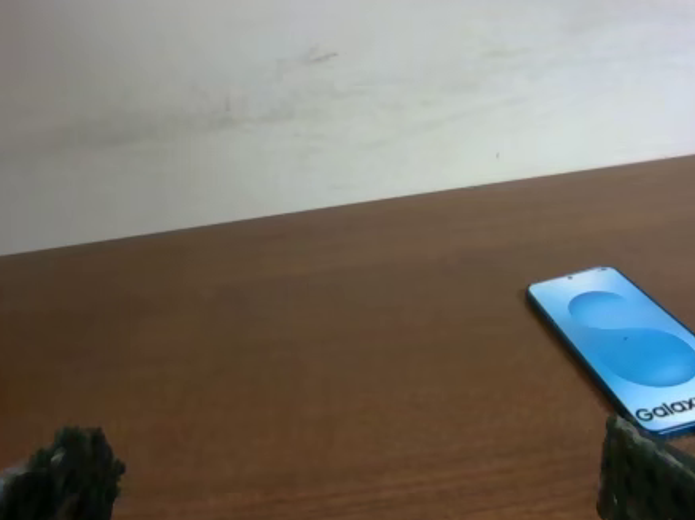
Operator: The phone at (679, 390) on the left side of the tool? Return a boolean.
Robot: false
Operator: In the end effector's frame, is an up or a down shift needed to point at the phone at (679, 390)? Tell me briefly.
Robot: The gripper should go down.
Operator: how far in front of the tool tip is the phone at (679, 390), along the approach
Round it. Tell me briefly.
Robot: About 17 centimeters, forward only.
